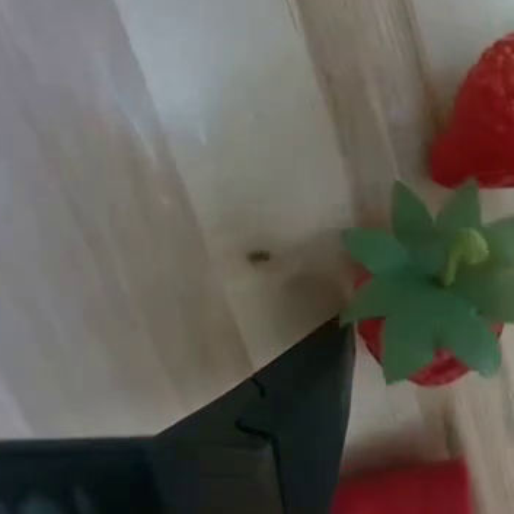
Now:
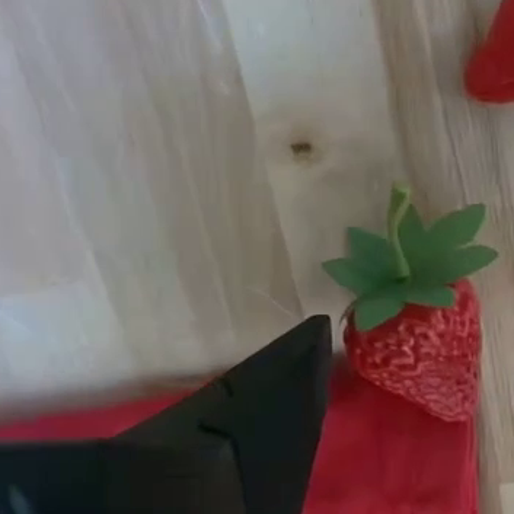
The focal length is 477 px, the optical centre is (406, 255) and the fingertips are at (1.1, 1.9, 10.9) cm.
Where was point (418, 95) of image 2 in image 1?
[379, 184]
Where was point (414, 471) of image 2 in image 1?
out of view
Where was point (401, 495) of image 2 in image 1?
out of view
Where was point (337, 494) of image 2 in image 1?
out of view
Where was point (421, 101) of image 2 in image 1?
[384, 191]
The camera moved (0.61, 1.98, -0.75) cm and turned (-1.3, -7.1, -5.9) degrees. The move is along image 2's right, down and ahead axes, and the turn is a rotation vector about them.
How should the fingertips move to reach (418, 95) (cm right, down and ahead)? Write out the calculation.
Match in image 1: (379, 184)
Lens distortion: small
Corrected for the turn = (379, 184) rotated by (1.3, 7.1, 5.9) degrees = (446, 173)
Parallax in y = 173 - 95 = 78 px
Pixels from centre = 173 - 255 = -82 px
Depth = (focal length * move down - pixels from centre * move ahead) / parallax = (477 * 1.98 - (-82) * (-0.75)) / 78 = (944.46 - 61.5) / 78 = 882.96 / 78 = 11.3 cm
Right of the camera = (x - centre x) * depth / focal length = (418 - 406) * 11.3 / 477 = 0.3 cm
Down from the camera = (y - centre y) * depth / focal length = (95 - 255) * 11.3 / 477 = -3.8 cm
Offset = (right, down, depth) - fingertips = (0.3, -3.8, 11.3) - (1.1, 1.9, 10.9) = (-0.8, -5.7, 0.4) cm
Between the fingers? no
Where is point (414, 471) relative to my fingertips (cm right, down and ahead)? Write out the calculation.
Match in image 1: out of view, so can't triangulate
Estimated depth ≈ 11.3 cm
Right of the camera = (x - centre x) * depth / focal length = (414 - 406) * 11.3 / 477 = 0.2 cm
Down from the camera = (y - centre y) * depth / focal length = (471 - 255) * 11.3 / 477 = 5.1 cm
Offset = (right, down, depth) - fingertips = (0.2, 5.1, 11.3) - (1.1, 1.9, 10.9) = (-0.9, 3.2, 0.4) cm
Between the fingers? no
